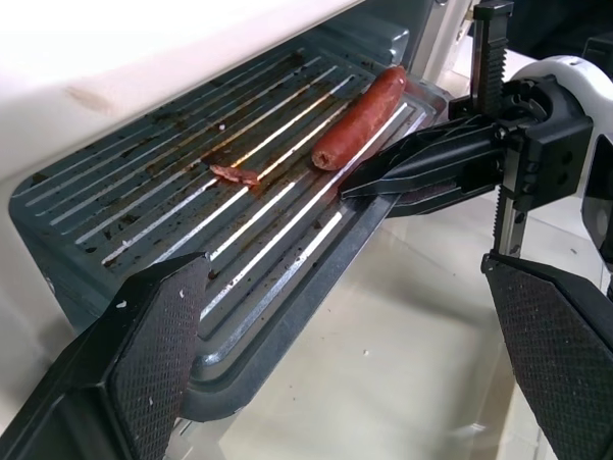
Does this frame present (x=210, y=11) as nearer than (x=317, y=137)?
Yes

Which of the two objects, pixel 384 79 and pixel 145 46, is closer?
pixel 145 46

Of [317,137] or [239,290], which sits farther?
[317,137]

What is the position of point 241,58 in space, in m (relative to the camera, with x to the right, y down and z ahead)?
(-0.014, -0.038, 0.089)

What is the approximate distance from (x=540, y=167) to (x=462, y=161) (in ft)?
0.097

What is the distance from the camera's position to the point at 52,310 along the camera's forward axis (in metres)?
0.076

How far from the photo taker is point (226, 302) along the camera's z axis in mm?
142

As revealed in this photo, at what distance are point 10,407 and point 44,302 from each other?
0.026 metres

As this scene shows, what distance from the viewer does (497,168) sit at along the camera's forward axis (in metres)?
0.183

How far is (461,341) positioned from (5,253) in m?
0.244

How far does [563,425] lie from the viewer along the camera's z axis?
0.069 meters

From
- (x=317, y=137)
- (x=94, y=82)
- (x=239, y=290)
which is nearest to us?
(x=94, y=82)

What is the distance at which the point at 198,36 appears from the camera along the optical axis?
0.078m

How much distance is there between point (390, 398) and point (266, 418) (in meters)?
0.068

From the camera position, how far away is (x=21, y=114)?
0.057 metres

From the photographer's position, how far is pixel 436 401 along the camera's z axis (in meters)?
0.221

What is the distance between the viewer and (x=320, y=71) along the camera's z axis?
0.254m

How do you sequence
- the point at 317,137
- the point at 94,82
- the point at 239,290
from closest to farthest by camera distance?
1. the point at 94,82
2. the point at 239,290
3. the point at 317,137

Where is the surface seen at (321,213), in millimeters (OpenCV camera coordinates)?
(7, -7, 177)

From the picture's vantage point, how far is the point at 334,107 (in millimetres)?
233

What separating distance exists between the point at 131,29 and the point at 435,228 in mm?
274

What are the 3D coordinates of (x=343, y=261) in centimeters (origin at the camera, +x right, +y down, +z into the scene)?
(1.5, 1.3, 16.0)

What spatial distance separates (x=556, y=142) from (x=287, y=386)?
0.561 ft
